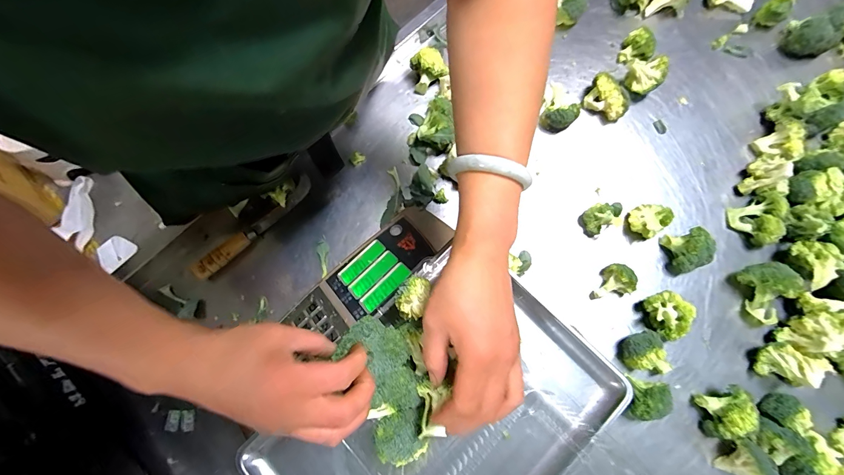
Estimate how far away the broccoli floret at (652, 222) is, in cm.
50.9
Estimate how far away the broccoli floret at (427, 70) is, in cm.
56.3
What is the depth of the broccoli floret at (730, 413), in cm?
44.4
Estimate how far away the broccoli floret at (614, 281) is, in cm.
49.2
